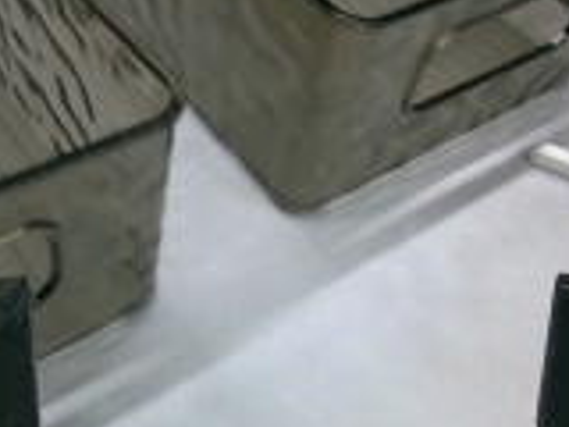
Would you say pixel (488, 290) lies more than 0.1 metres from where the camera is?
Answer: yes
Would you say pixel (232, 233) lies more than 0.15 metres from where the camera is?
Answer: yes
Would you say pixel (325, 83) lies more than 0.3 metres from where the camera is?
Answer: no
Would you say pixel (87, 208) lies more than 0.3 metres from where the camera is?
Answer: no
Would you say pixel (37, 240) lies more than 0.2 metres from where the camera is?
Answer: no
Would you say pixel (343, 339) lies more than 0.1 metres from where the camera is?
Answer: yes
